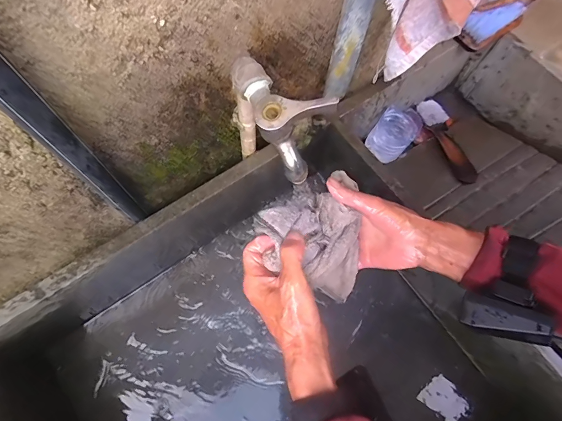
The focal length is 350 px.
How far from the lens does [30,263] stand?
427 mm

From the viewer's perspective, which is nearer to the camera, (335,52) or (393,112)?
(335,52)

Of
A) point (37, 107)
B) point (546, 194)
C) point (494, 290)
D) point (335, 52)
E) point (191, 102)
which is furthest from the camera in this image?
point (546, 194)

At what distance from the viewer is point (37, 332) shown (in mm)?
500

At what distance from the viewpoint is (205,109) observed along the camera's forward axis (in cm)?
38.5

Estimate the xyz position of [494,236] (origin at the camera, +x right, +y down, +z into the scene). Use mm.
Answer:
(211, 26, 340)

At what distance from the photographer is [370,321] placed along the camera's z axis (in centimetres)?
58.0

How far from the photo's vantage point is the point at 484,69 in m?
0.676

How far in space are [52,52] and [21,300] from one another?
1.041 ft

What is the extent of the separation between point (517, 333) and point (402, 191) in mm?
226

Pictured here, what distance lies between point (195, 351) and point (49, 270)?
0.240 metres

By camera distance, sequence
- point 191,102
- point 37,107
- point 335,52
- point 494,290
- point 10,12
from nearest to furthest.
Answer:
point 10,12
point 37,107
point 494,290
point 191,102
point 335,52

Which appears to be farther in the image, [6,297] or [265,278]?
[6,297]

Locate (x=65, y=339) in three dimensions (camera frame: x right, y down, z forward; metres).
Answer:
(-0.336, 0.202, 0.541)

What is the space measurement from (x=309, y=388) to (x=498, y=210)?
44.1 cm

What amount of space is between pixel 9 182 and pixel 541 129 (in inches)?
31.52

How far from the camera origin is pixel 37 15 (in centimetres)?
21.0

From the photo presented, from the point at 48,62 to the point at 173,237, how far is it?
1.273 feet

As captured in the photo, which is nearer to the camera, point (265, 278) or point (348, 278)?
point (265, 278)

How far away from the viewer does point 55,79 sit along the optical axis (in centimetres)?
24.9

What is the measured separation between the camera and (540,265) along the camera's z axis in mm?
314

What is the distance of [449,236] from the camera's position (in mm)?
365

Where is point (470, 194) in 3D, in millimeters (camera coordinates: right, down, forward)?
(317, -26, 579)
